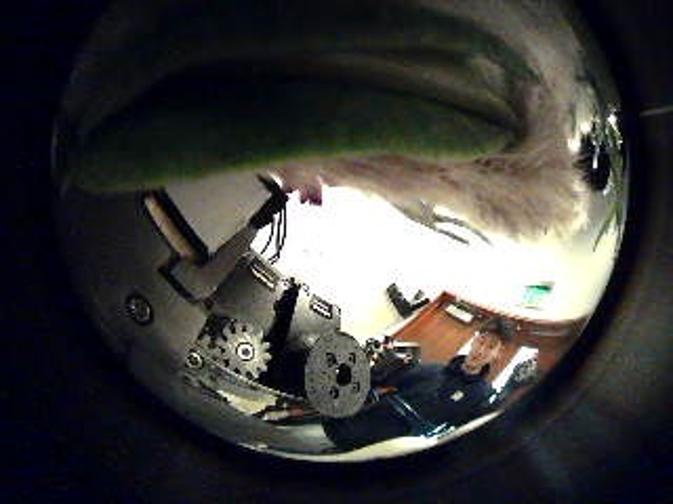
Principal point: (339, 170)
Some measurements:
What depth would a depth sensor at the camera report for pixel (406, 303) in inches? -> 38.9 inches.
